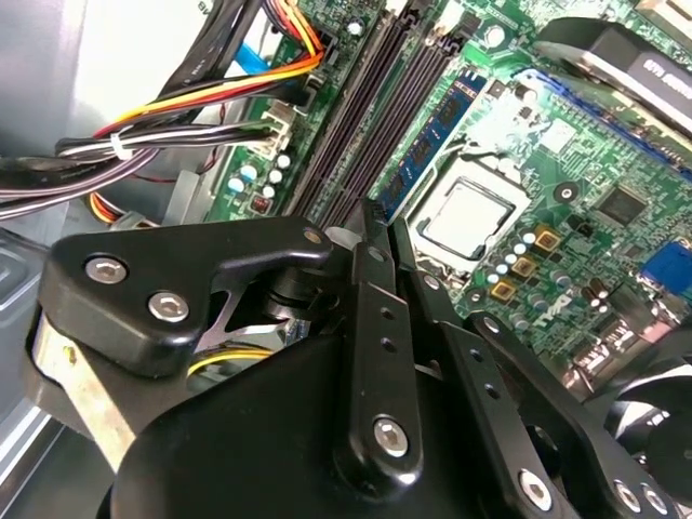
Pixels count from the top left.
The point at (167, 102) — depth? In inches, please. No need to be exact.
6 in.
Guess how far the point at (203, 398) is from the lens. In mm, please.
66 mm.
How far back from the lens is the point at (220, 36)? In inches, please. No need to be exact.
5 in.
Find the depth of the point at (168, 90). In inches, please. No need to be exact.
6 in.
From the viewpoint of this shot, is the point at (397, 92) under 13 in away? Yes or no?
Yes.
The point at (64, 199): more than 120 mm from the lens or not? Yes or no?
Yes.
